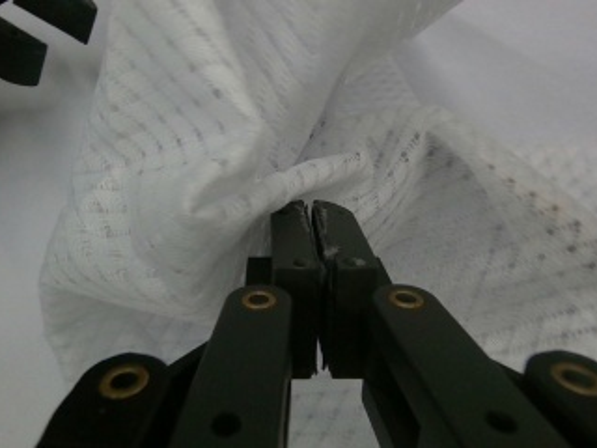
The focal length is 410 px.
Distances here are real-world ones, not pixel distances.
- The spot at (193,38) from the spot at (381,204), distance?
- around 10.0 cm
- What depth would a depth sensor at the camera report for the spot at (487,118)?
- around 18.0 cm
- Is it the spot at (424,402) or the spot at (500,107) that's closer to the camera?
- the spot at (424,402)
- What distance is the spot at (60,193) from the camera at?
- around 21.1 cm
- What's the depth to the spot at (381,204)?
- around 16.8 cm
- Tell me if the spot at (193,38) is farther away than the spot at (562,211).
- nope
